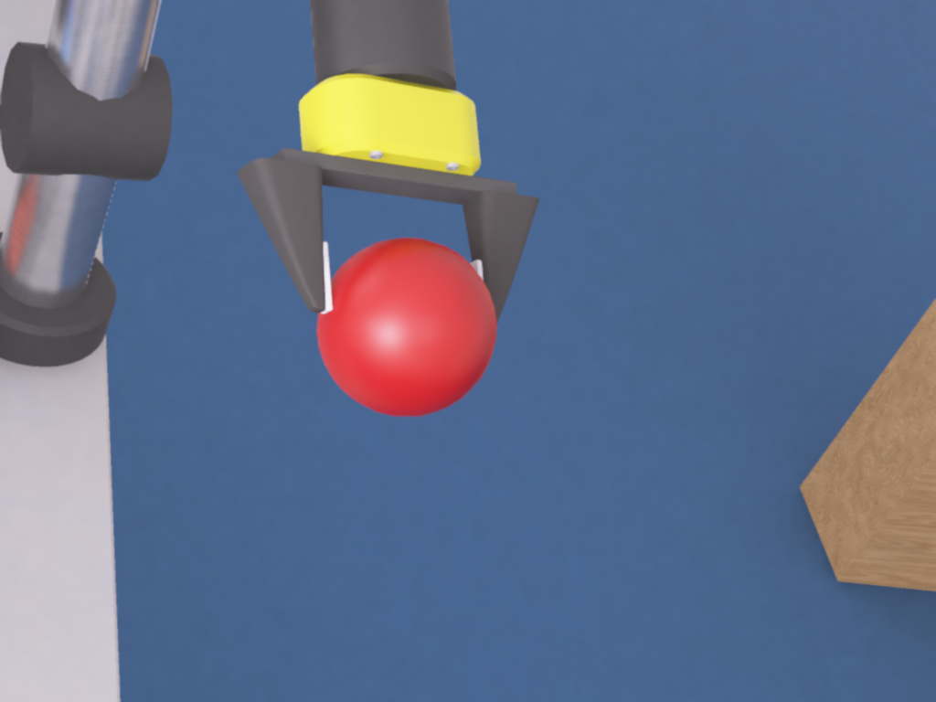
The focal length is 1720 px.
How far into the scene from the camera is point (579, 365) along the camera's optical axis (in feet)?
8.223

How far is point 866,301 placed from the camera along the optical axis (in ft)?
9.569

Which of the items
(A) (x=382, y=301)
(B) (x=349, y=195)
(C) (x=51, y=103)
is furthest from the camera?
(B) (x=349, y=195)

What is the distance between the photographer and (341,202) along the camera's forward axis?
258.3 cm

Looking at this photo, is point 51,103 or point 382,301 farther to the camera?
point 51,103

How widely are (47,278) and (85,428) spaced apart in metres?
0.095

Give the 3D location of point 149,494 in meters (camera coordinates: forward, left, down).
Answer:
(2.032, 0.377, 0.170)

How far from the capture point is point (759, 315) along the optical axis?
2768mm

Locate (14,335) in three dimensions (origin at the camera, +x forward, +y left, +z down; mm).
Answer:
(1054, 278, -9)

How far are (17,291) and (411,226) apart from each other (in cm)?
156.4

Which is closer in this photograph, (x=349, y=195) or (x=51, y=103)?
(x=51, y=103)

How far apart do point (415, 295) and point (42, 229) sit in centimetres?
48.2

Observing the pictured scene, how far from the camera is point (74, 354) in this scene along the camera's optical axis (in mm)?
1080

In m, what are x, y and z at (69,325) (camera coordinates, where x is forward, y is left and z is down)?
(1.064, 0.247, -0.016)

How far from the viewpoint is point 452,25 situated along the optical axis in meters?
3.085

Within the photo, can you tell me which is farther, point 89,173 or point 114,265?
point 114,265

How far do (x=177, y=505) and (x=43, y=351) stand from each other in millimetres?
992

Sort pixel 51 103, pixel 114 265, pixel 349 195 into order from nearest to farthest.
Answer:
pixel 51 103 → pixel 114 265 → pixel 349 195

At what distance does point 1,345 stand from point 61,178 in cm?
12.5

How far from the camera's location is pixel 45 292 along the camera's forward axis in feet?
3.473

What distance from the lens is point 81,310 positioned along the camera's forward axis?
1.078 metres

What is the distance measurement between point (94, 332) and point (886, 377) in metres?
1.478

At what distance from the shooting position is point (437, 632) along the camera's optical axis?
80.25 inches
